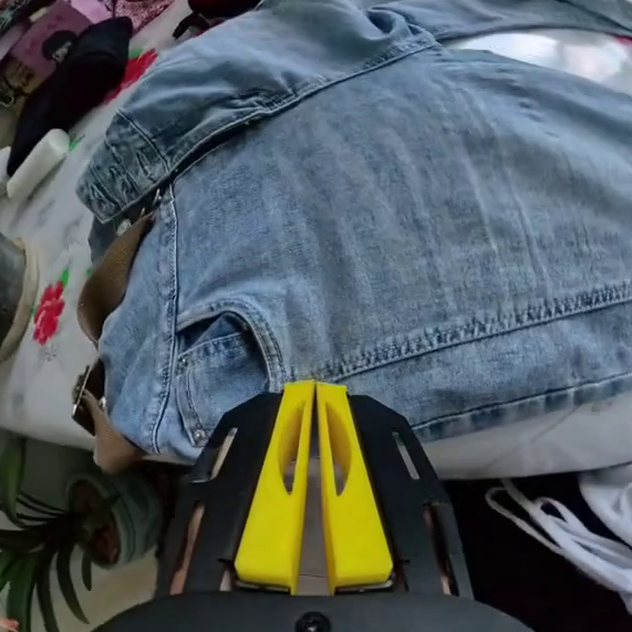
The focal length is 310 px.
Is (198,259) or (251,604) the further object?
(198,259)

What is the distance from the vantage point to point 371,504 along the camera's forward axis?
0.220 ft

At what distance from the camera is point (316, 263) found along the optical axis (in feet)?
0.521

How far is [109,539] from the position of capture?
18.66 inches

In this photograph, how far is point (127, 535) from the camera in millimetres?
487

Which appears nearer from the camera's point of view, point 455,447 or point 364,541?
point 364,541

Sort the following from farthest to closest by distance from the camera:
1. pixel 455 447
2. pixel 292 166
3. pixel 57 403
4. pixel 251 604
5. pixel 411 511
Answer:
pixel 57 403
pixel 292 166
pixel 455 447
pixel 411 511
pixel 251 604

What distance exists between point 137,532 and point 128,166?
70.8 centimetres

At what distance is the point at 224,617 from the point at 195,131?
0.254 meters

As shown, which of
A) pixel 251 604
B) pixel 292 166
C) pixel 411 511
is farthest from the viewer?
pixel 292 166

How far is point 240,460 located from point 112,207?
0.237 meters

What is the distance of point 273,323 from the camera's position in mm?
154

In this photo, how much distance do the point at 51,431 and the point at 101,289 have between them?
191 mm

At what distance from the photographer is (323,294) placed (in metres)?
0.155

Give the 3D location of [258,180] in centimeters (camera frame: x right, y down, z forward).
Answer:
(-3.5, -8.4, 18.5)

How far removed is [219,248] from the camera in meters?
0.183

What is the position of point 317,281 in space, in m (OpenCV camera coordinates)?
(0.001, -0.017, 0.157)

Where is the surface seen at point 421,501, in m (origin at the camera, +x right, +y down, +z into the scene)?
(0.027, 0.046, 0.067)

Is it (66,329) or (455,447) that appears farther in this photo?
(66,329)

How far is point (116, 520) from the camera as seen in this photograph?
1.574 ft

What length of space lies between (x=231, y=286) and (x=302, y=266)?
4.1 centimetres

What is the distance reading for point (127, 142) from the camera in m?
0.205

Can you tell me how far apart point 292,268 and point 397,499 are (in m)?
0.122
